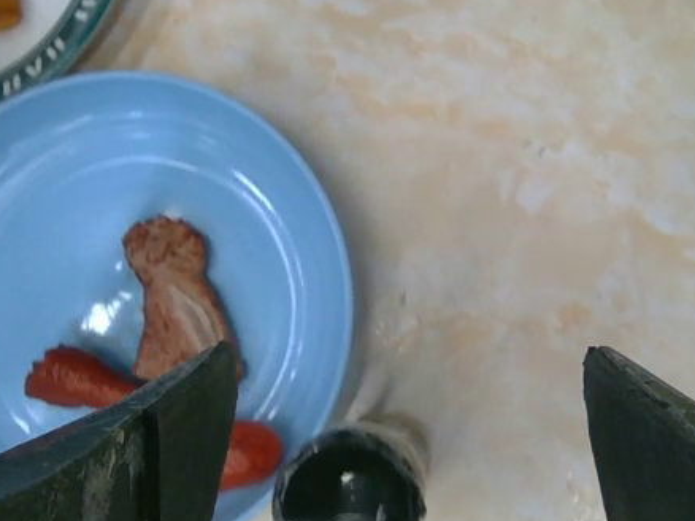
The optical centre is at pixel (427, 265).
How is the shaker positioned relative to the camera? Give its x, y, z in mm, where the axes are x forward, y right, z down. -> (184, -20, 64)
